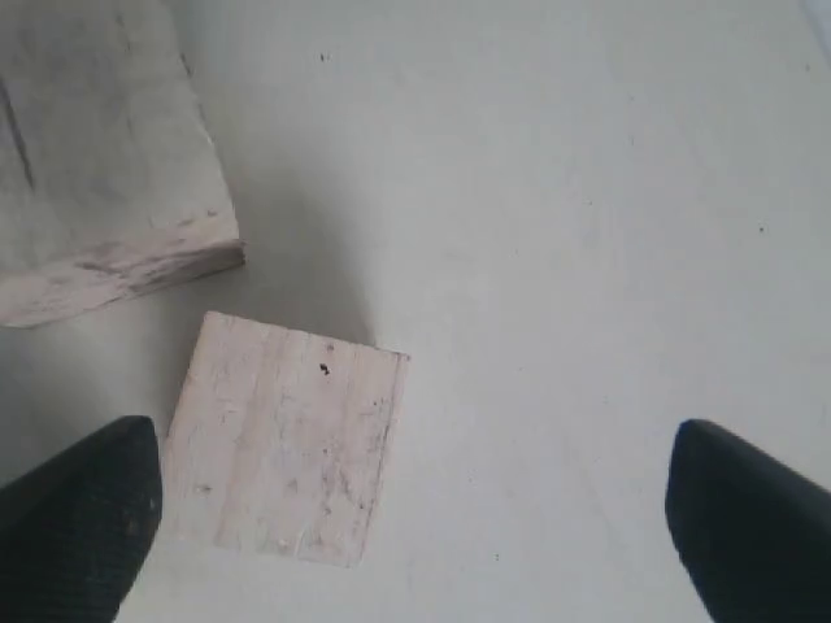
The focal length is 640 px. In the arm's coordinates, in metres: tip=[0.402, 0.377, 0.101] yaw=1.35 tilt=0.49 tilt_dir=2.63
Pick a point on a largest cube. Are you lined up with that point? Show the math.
Largest cube: pixel (98, 156)
Going straight down, the gripper lands at: (379, 429)
Offset right in the picture: about -0.072 m
Offset up in the picture: about 0.067 m
Picture right, in the arm's axes = (cos(yaw), sin(yaw)) = (cos(1.35), sin(1.35)) = (0.219, 0.976)
Picture up, in the arm's axes = (-sin(yaw), cos(yaw)) = (-0.976, 0.219)
Move = offset right * picture right + offset up * picture up = -0.072 * (0.219, 0.976) + 0.067 * (-0.976, 0.219) = (-0.081, -0.056) m
New position = tip + move = (0.402, 0.377) + (-0.081, -0.056) = (0.321, 0.321) m
Distance to move = sqrt((-0.081)^2 + (-0.056)^2) = 0.098 m
Lined up (within 0.02 m)? 0.098 >= 0.02, so no
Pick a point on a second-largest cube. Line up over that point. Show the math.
Second-largest cube: pixel (286, 453)
Going straight down, the gripper lands at: (379, 429)
Offset right in the picture: about -0.023 m
Offset up in the picture: about -0.006 m
Picture right, in the arm's axes = (cos(yaw), sin(yaw)) = (cos(1.35), sin(1.35)) = (0.219, 0.976)
Picture up, in the arm's axes = (-sin(yaw), cos(yaw)) = (-0.976, 0.219)
Move = offset right * picture right + offset up * picture up = -0.023 * (0.219, 0.976) + (-0.006) * (-0.976, 0.219) = (0.001, -0.024) m
New position = tip + move = (0.402, 0.377) + (0.001, -0.024) = (0.403, 0.353) m
Distance to move = sqrt(0.001^2 + (-0.024)^2) = 0.024 m
Lined up to begin with (within 0.02 m)? 0.024 >= 0.02, so no
